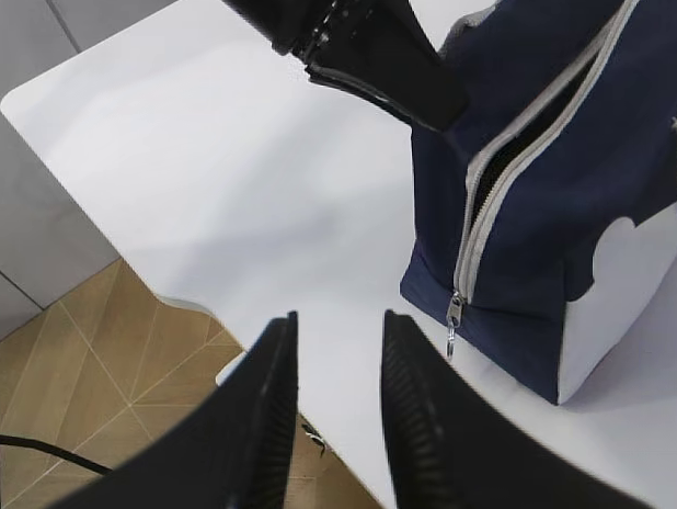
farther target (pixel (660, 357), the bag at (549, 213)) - Pixel (660, 357).
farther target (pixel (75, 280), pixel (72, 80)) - Pixel (75, 280).
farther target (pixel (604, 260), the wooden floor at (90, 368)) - The wooden floor at (90, 368).
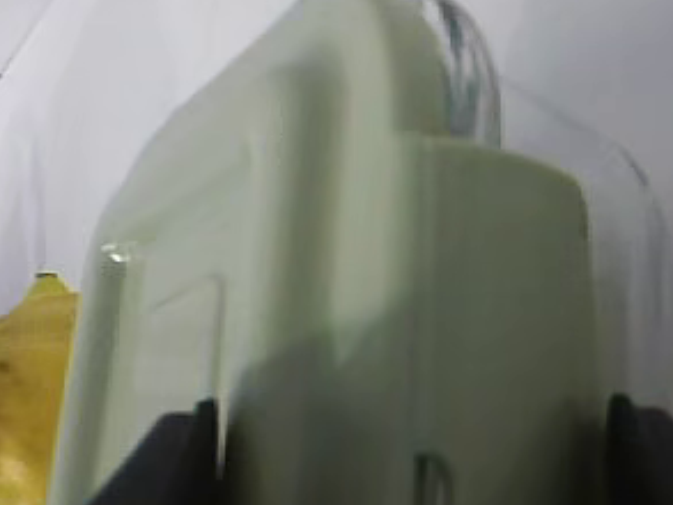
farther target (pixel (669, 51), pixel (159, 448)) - Pixel (669, 51).
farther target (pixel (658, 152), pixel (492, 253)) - Pixel (658, 152).
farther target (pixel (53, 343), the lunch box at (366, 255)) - Pixel (53, 343).
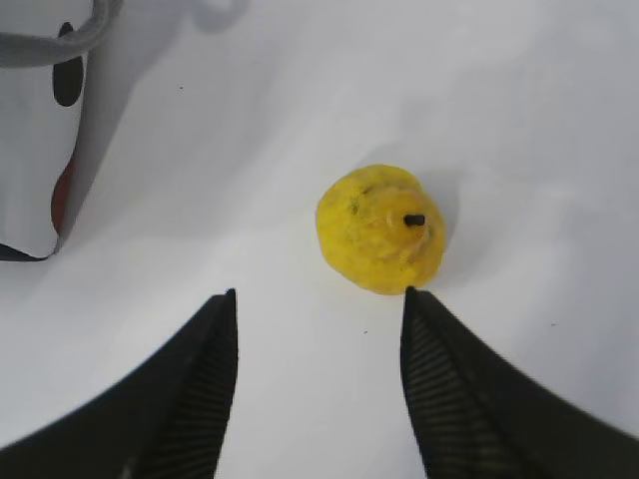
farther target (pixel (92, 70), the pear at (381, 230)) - Pixel (92, 70).
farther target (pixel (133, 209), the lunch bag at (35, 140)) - Pixel (133, 209).
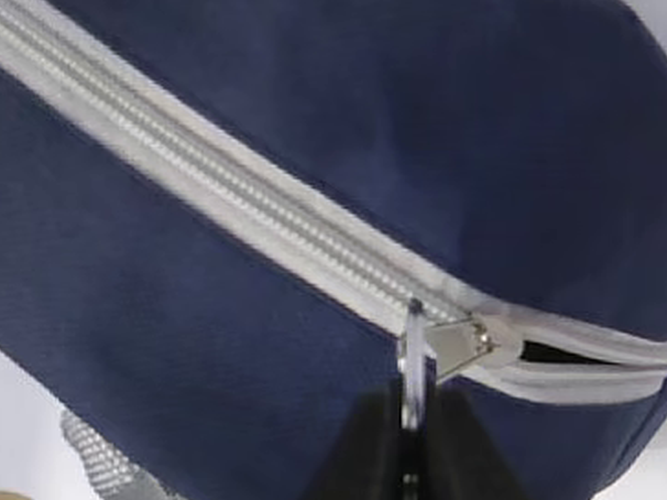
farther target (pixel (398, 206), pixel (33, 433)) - Pixel (33, 433).
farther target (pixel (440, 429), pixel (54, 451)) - Pixel (54, 451).
